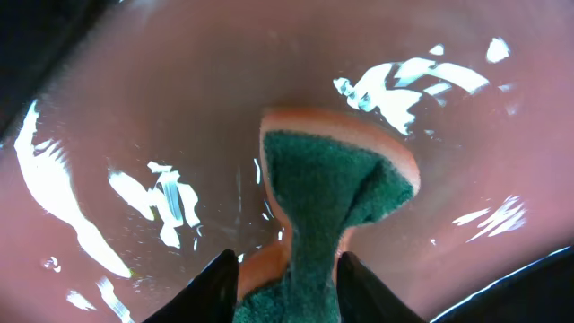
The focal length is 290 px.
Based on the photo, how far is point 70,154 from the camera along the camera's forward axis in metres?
0.10

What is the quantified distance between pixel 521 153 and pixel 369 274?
76 mm

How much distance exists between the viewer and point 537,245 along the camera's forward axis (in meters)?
0.12

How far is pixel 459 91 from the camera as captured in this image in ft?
0.32

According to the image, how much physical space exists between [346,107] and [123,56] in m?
0.07

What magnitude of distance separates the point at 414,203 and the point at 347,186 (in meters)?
0.04

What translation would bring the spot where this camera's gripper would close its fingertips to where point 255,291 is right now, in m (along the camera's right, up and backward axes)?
(-0.010, -0.010, -0.004)

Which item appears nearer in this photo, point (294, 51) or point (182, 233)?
point (294, 51)

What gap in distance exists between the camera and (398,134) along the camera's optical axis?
102 millimetres

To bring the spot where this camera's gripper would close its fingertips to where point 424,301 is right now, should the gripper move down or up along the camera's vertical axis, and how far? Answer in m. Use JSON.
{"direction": "down", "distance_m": 0.028}

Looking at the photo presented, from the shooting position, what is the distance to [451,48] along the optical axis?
9.2 cm

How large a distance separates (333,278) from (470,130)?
0.229 ft

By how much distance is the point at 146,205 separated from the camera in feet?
0.37

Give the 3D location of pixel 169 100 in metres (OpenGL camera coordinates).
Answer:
(-0.040, 0.021, -0.098)

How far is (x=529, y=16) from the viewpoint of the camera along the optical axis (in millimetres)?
89

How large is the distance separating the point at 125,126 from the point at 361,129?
83 millimetres

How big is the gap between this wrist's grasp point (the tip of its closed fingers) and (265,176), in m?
0.03

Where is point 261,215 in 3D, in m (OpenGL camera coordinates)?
(-0.010, -0.021, -0.113)

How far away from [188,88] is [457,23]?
8.8 cm

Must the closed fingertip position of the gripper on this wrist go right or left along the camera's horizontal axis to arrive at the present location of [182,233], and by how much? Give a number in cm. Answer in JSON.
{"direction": "left", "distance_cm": 4.1}

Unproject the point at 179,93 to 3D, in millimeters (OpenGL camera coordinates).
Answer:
(-36, 23, -98)

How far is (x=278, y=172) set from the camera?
91 mm

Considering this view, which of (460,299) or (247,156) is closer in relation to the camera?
(247,156)

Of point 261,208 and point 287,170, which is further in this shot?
point 261,208

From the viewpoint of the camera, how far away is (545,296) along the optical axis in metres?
0.11
